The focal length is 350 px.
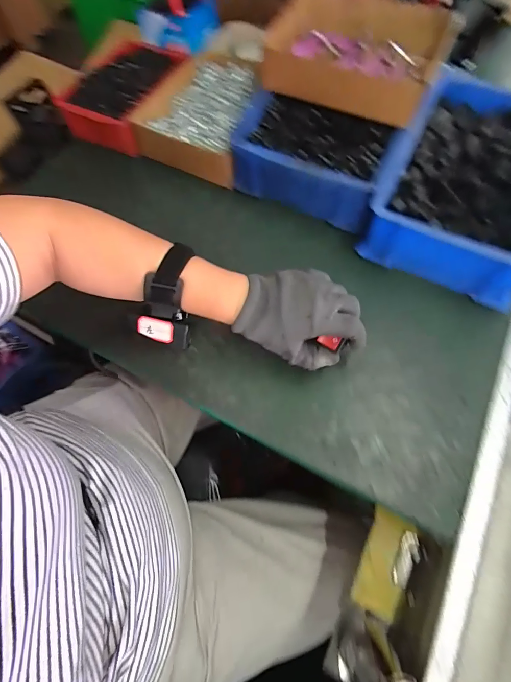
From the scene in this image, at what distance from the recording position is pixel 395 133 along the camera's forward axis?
443 mm

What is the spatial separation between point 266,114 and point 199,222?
0.17 metres

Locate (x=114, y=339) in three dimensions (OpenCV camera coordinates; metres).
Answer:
(-0.176, -0.002, 0.439)

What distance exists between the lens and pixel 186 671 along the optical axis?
38.4 cm

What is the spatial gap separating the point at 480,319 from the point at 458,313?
2.5 centimetres

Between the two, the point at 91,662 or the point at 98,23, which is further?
the point at 98,23

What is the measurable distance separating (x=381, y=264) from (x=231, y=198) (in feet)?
0.76

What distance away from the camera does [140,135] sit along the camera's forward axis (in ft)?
1.66

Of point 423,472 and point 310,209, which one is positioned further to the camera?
point 310,209

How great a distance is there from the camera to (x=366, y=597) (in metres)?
0.38

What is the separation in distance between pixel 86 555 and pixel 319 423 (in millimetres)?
241

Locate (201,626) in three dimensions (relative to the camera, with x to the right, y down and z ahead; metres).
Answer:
(-0.061, 0.323, 0.402)

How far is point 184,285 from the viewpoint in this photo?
1.093ft

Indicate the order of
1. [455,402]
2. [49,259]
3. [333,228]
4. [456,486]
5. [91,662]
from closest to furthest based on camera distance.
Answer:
1. [91,662]
2. [49,259]
3. [456,486]
4. [455,402]
5. [333,228]

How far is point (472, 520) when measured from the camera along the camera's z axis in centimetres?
34.2

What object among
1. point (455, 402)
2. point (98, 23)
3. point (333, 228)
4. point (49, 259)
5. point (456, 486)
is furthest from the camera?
point (98, 23)

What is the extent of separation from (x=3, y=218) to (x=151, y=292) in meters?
0.12

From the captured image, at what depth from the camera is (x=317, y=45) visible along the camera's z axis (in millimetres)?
496

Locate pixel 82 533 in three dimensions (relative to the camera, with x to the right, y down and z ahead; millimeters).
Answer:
(-150, 166, 308)

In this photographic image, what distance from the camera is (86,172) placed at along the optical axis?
53.5 cm

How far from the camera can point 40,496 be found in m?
0.25

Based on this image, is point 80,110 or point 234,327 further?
point 80,110

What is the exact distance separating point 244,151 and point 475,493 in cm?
46.1
